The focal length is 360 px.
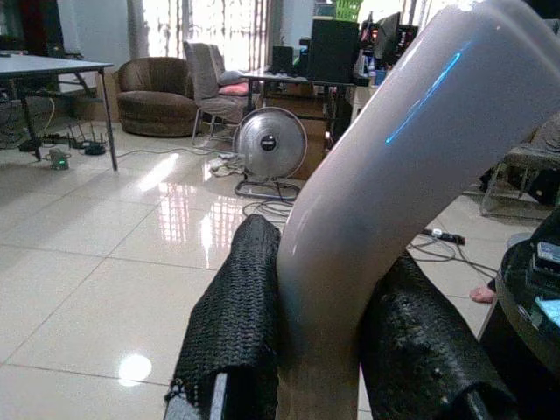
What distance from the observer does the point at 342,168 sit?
6.5cm

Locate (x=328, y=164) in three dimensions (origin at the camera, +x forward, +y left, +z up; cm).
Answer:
(7.0, -0.9, 0.8)

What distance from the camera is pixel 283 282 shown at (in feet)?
0.239

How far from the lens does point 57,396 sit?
2.776 feet

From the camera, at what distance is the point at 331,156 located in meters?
0.071

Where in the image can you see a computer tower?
(328, 49)

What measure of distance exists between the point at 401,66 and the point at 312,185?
2.8cm

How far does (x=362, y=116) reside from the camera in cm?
6.9

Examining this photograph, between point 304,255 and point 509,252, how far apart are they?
0.938 m

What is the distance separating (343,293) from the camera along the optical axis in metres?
0.067

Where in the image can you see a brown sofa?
(157,97)

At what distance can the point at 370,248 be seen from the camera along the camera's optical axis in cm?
6.3

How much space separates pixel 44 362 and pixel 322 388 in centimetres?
112.3

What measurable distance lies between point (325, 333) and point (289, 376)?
0.016m

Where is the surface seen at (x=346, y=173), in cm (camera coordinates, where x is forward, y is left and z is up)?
(6.4, -1.2, 0.6)

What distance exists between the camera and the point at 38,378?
34.99 inches
